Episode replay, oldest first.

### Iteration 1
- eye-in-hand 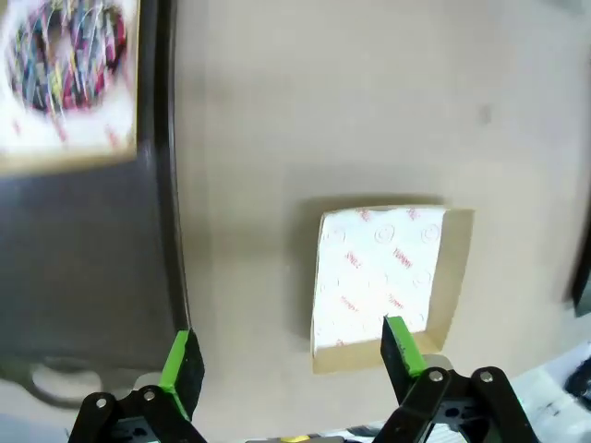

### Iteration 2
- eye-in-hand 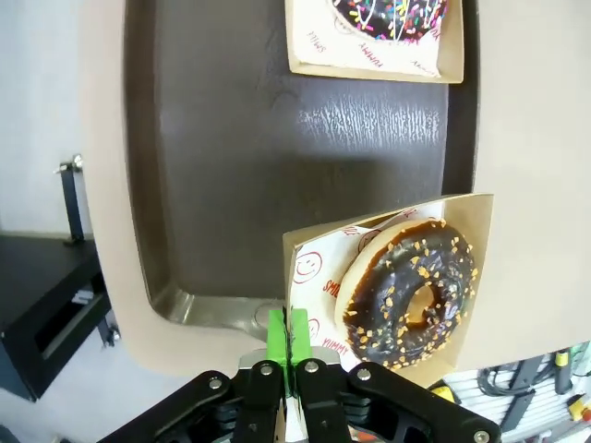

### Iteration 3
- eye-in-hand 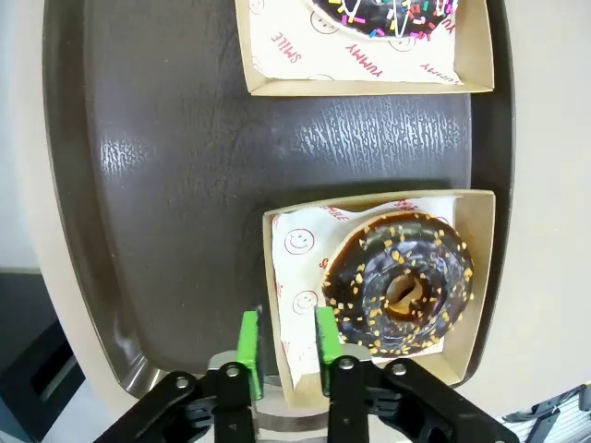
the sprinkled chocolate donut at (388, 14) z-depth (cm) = 13.4
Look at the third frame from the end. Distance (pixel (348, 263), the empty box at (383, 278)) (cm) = 3.9
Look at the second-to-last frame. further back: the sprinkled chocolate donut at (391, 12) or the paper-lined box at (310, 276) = sprinkled chocolate donut
